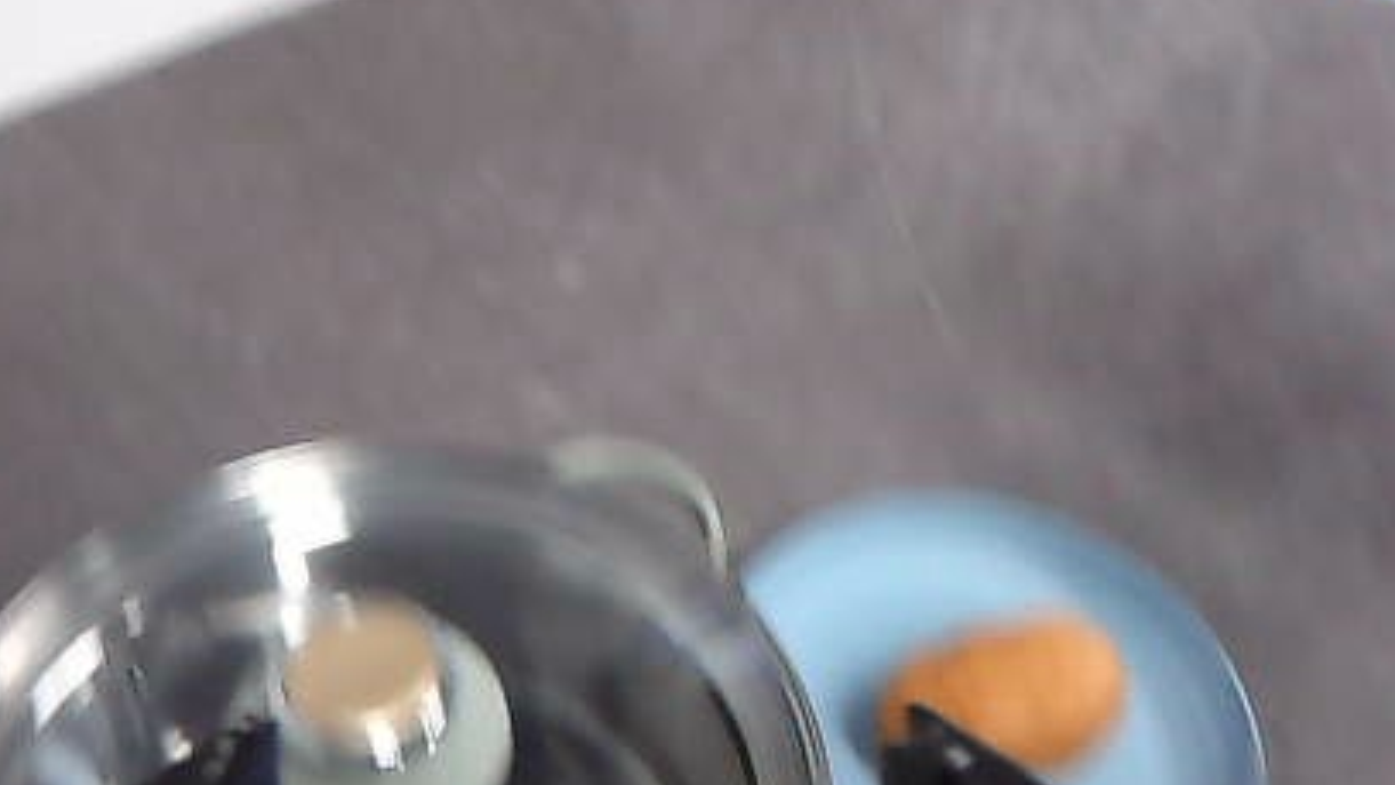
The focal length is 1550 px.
depth of the plate at (889, 574)
Report lengths in mm.
630 millimeters.
How much jaw opening does the round knob at (365, 677) require? Report lengths in mm.
37 millimeters.
